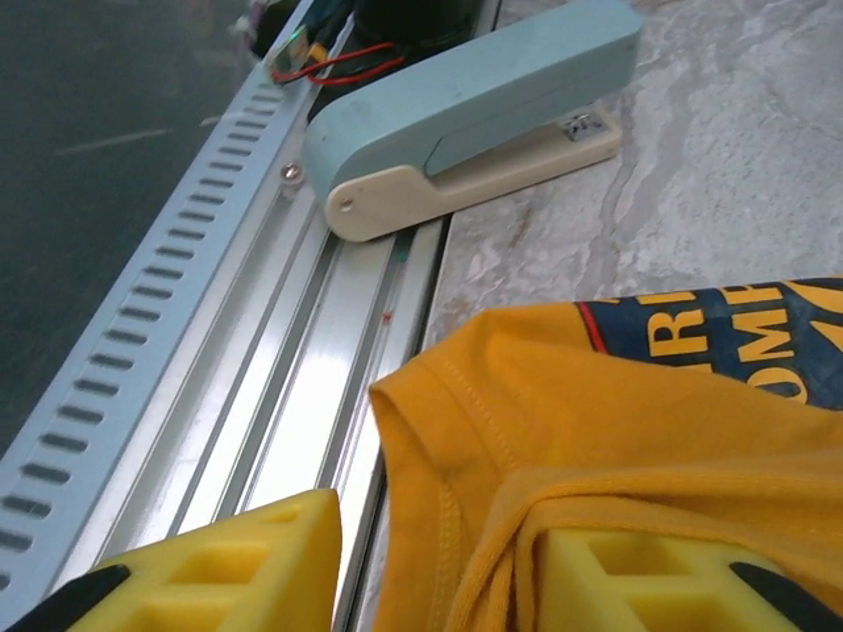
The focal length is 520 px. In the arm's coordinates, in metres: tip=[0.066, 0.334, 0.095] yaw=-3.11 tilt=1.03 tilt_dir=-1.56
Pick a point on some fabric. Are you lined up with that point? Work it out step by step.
Fabric: pixel (519, 433)
Going straight down, the gripper lands at: (420, 570)
Error right in the picture ≈ 0.032 m
Error up in the picture ≈ 0.038 m
Picture right, in the arm's axes = (cos(yaw), sin(yaw)) = (cos(-3.11), sin(-3.11)) = (-1.000, -0.032)
Picture up, in the arm's axes = (-sin(yaw), cos(yaw)) = (0.032, -1.000)
Move = error right × picture right + error up × picture up = 0.032 × (-1.000, -0.032) + 0.038 × (0.032, -1.000) = (-0.031, -0.039) m
Target = tip + move = (0.066, 0.334) + (-0.031, -0.039) = (0.035, 0.295) m
Length of the move = √((-0.031)² + (-0.039)²) = 0.050 m
Lined up (within 0.02 m)? 0.050 ≥ 0.02, so no
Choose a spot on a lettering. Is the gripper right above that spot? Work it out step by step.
Lettering: pixel (756, 321)
Going straight down, the gripper lands at: (420, 570)
Error right in the picture ≈ 0.128 m
Error up in the picture ≈ 0.081 m
Picture right, in the arm's axes = (cos(yaw), sin(yaw)) = (cos(-3.11), sin(-3.11)) = (-1.000, -0.032)
Picture up, in the arm's axes = (-sin(yaw), cos(yaw)) = (0.032, -1.000)
Move = error right × picture right + error up × picture up = 0.128 × (-1.000, -0.032) + 0.081 × (0.032, -1.000) = (-0.125, -0.085) m
Target = tip + move = (0.066, 0.334) + (-0.125, -0.085) = (-0.059, 0.249) m
Length of the move = √((-0.125)² + (-0.085)²) = 0.151 m
Lined up (within 0.02 m)? 0.151 ≥ 0.02, so no
